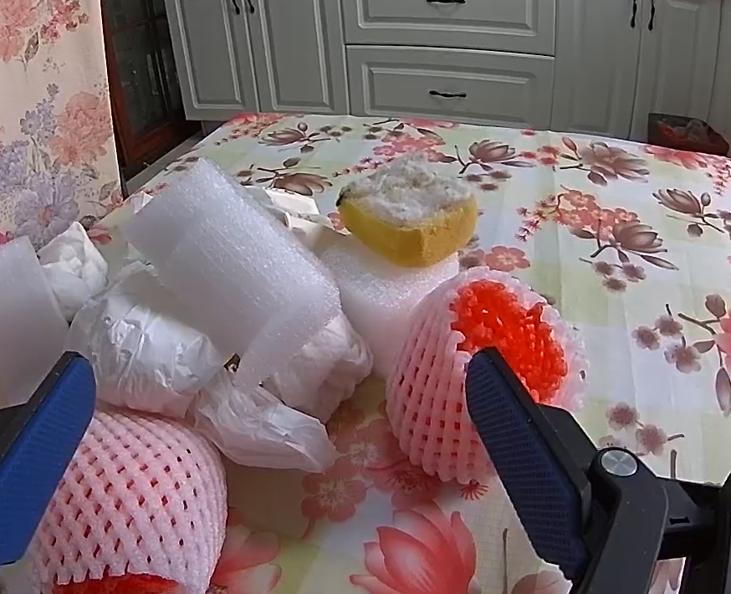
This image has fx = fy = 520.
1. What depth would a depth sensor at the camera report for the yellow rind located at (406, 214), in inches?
About 9.8 in.
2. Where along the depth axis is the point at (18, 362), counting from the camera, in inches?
About 9.7 in.
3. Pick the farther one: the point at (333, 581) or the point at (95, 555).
The point at (333, 581).
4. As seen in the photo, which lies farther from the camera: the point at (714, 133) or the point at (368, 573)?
The point at (714, 133).
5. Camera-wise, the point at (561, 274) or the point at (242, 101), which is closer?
The point at (561, 274).
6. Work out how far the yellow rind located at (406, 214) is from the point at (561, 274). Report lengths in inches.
About 5.7 in.
